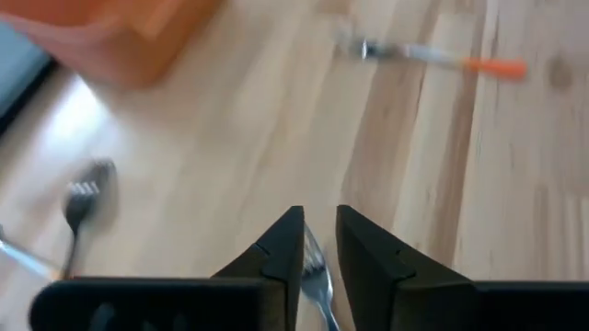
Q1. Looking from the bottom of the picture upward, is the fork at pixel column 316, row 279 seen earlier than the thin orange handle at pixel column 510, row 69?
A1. Yes.

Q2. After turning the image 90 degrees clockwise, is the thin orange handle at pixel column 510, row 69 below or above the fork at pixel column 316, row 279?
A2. Below.

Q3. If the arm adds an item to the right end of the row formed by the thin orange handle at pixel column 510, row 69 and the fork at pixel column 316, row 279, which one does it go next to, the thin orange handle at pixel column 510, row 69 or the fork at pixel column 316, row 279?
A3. The thin orange handle.

